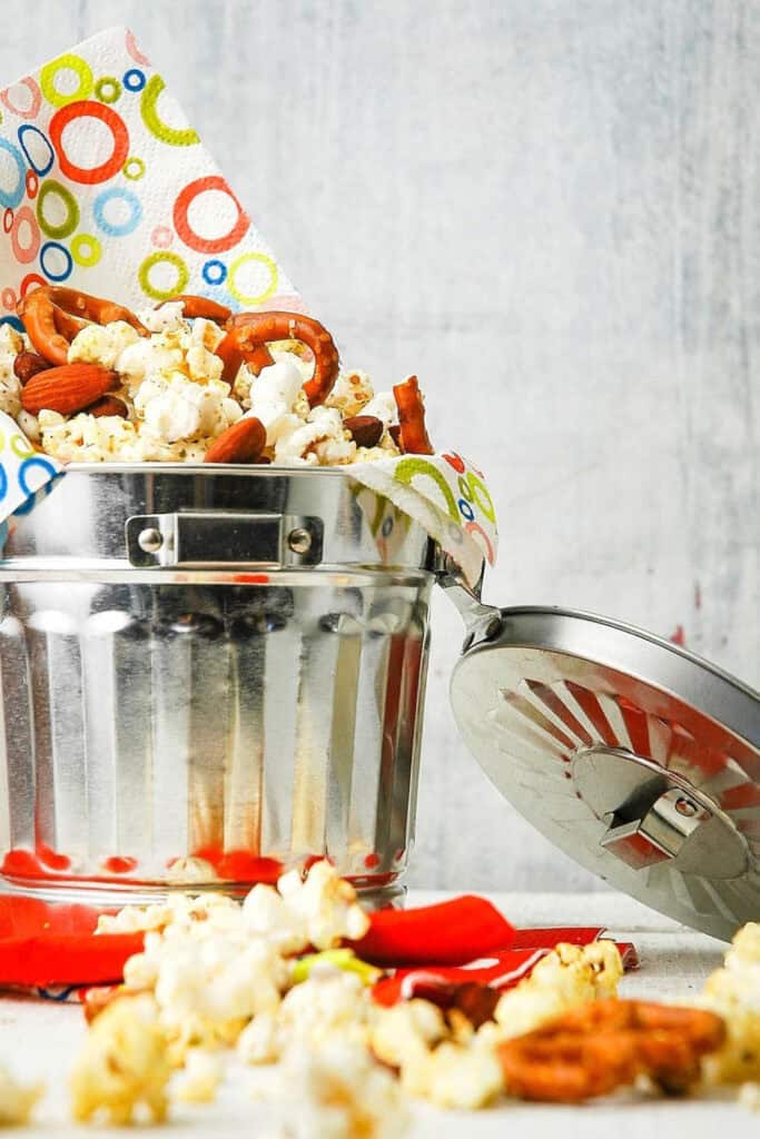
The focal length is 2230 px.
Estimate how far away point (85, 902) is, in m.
0.55
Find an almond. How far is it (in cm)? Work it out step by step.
Position in the image: (67, 388)
Edge pixels: (21, 398), (117, 376)
Span in the image = √((117 - 21)² + (398 - 376)²) = 98 px
Real span ≈ 2.4 cm
Distance = focal length × real span / span in the image = 2230 × 2.4 / 98 = 54.6 cm
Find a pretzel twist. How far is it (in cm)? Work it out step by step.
Position in the image: (609, 1050)
Edge pixels: (502, 1069), (724, 1032)
Span in the image = √((724 - 502)² + (1069 - 1032)²) = 225 px
Real span ≈ 4.3 cm
Distance = focal length × real span / span in the image = 2230 × 4.3 / 225 = 42.6 cm
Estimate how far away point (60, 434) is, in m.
0.55
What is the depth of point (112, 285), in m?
0.63
